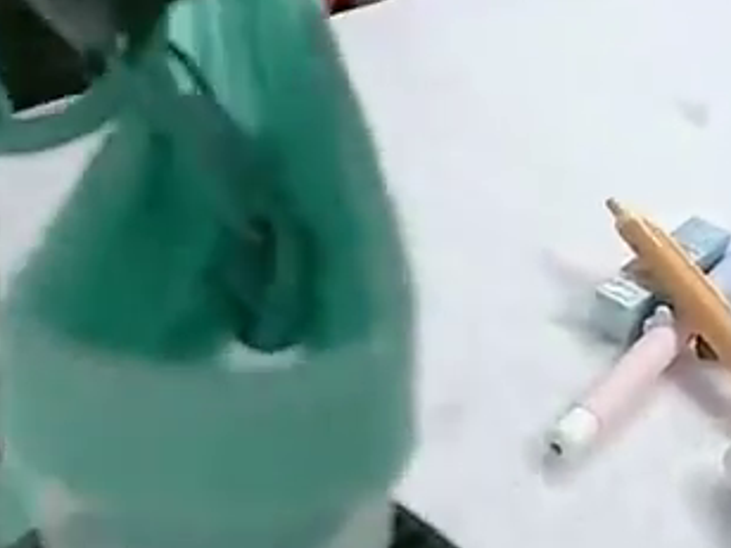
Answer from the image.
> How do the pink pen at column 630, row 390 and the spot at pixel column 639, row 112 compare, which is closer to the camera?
the pink pen at column 630, row 390
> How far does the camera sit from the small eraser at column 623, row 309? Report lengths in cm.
about 31 cm
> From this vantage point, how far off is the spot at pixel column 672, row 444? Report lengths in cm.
about 28 cm
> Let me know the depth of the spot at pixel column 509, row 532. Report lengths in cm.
about 26 cm
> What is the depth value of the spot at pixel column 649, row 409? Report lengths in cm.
about 29 cm
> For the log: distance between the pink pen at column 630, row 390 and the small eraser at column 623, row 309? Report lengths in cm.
about 3 cm
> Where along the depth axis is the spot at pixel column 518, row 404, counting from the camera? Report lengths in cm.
about 28 cm
